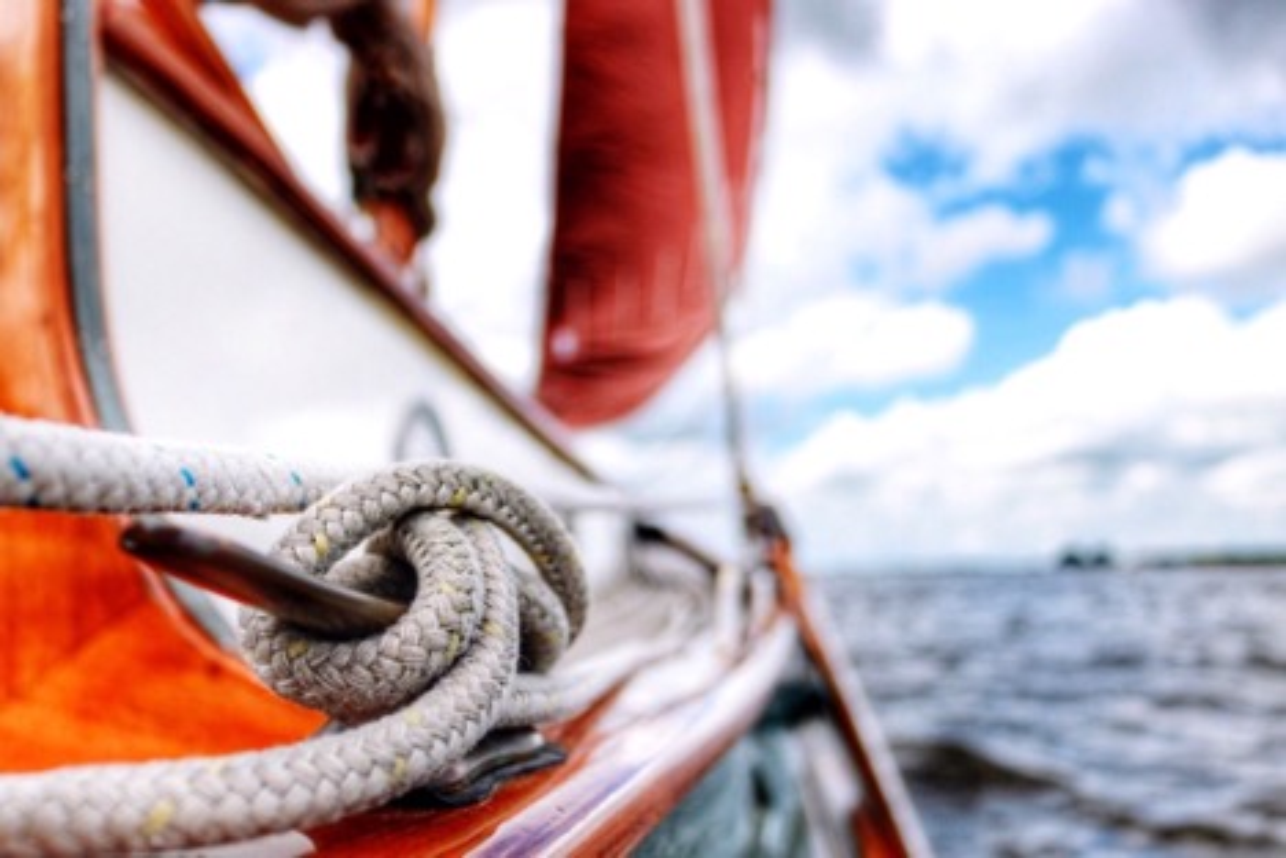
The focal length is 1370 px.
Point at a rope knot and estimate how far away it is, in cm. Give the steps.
Location: (435, 589)
Edge pixels: (245, 650), (570, 540)
Span in pixels = sqrt((570 - 245)^2 + (650 - 540)^2) = 343 px
Actual span ≈ 8.0 cm
Distance from the camera = focal length * actual span / span in pixels = 1370 * 8.0 / 343 = 32.0 cm
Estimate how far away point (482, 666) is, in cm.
31.5
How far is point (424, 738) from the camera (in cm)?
29.5
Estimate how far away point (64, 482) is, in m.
0.244
